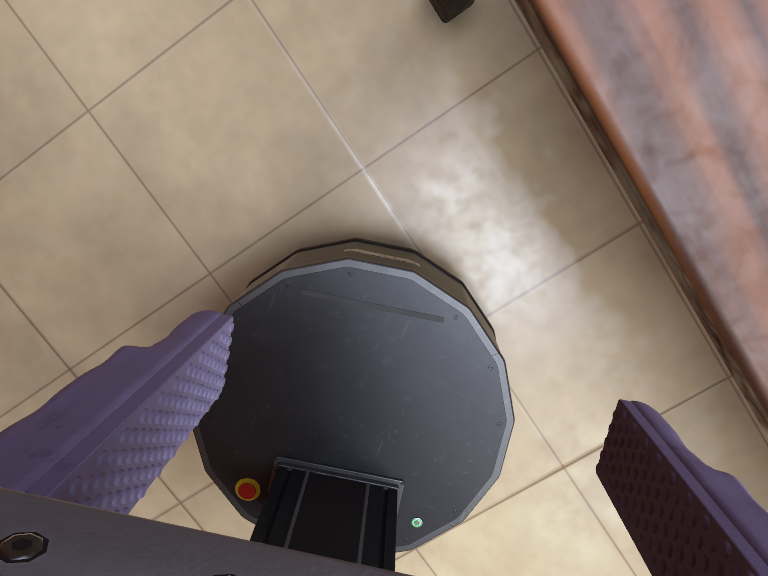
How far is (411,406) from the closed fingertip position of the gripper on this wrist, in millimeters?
971

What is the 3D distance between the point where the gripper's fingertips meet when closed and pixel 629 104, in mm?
395

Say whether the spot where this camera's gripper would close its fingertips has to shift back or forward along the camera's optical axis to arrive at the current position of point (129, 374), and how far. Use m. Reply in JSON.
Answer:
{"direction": "back", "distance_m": 0.055}

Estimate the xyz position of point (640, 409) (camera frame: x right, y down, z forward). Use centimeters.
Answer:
(7.0, 3.3, 17.3)

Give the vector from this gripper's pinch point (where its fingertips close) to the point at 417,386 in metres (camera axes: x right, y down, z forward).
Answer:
(0.050, 0.144, 0.943)

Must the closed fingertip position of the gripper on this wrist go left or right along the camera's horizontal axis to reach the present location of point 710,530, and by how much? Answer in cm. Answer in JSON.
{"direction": "right", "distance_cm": 5.4}

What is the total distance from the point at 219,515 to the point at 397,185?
2.884 ft

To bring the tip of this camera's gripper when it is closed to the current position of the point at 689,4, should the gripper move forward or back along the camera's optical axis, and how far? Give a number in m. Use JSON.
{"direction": "forward", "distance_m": 0.287}

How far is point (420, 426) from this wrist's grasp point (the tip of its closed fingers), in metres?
0.99

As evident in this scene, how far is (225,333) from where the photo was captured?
0.17m

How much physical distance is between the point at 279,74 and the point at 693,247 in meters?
0.94

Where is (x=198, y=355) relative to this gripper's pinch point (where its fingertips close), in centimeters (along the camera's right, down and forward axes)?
(-5.4, -1.5, -3.2)

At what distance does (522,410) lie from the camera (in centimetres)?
139.9

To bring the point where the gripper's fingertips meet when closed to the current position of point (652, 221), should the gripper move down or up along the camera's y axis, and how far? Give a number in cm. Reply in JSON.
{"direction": "up", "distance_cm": 8.6}

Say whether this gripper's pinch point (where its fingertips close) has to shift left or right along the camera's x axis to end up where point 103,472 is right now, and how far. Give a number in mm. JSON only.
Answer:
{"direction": "left", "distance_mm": 57}

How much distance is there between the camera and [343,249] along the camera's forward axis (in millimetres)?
1167

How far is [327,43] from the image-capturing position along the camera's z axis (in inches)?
48.14

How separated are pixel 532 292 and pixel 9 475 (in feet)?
4.24

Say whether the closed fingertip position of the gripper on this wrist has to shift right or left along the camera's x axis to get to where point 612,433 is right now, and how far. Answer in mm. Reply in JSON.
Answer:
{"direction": "right", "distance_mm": 55}

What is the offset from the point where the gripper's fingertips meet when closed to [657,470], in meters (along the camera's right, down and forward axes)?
(0.054, 0.012, -0.034)
